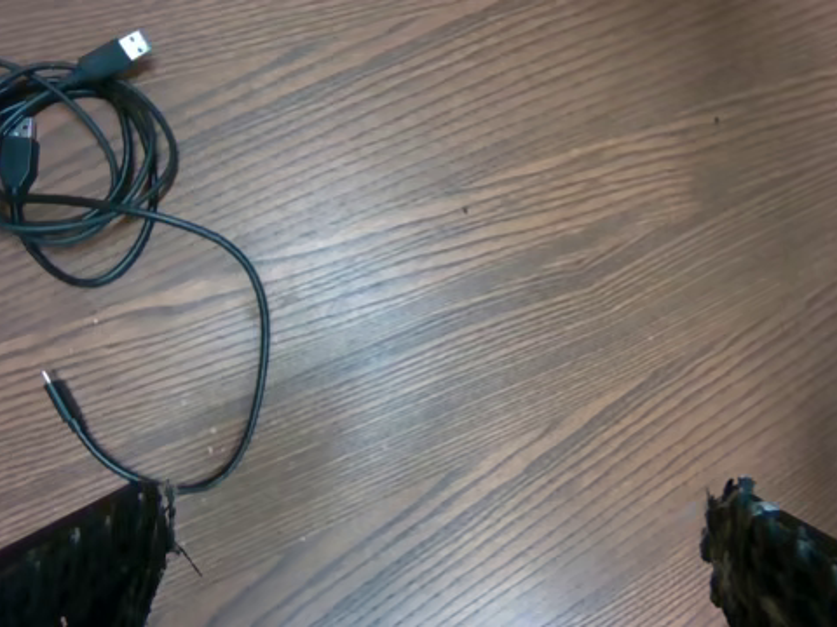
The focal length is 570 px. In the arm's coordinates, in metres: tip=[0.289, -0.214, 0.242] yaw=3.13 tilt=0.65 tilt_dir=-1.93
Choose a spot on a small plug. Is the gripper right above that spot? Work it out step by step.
Small plug: pixel (54, 387)
Spot straight below the gripper: (338, 430)
Gap right in the picture ≈ -0.150 m
Gap up in the picture ≈ 0.021 m
Picture right, in the arm's axes = (cos(yaw), sin(yaw)) = (cos(3.13), sin(3.13)) = (-1.000, 0.012)
Picture up, in the arm's axes = (-sin(yaw), cos(yaw)) = (-0.012, -1.000)
Move = gap right * picture right + gap up * picture up = -0.150 * (-1.000, 0.012) + 0.021 * (-0.012, -1.000) = (0.150, -0.023) m
Goal = tip + move = (0.289, -0.214) + (0.150, -0.023) = (0.439, -0.237) m
Distance to move = sqrt(0.150^2 + (-0.023)^2) = 0.152 m
Lined up (within 0.02 m)? 0.152 >= 0.02, so no
